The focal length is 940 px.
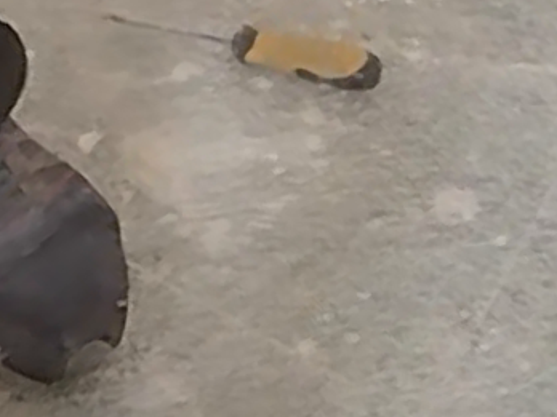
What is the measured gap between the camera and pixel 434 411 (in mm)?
536

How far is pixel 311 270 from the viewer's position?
0.590 meters

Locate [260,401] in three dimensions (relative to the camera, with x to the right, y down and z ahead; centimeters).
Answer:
(-1.0, 11.3, 55.2)

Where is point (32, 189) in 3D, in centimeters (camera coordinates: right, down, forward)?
(-14.6, -1.2, 57.5)

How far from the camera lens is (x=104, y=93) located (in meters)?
0.676

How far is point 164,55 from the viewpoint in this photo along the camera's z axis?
68.9 cm

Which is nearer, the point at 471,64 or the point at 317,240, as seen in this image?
the point at 317,240

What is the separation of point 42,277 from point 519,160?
0.310 metres

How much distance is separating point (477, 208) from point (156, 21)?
0.281m

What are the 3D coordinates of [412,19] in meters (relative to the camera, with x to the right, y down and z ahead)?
(0.100, -0.141, 0.690)

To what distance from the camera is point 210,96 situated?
66.8 cm

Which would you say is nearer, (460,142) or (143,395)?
(143,395)

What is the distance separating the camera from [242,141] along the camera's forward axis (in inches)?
25.32

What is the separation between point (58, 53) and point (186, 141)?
12.9 cm

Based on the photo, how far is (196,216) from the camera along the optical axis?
0.617 meters

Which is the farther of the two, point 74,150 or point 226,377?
point 74,150

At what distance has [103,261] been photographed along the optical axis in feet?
1.887

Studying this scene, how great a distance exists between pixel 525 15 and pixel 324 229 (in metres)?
0.235

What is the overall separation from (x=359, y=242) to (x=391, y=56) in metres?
0.151

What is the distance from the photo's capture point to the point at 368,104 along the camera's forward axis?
2.132 ft

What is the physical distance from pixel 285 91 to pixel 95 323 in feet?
0.706
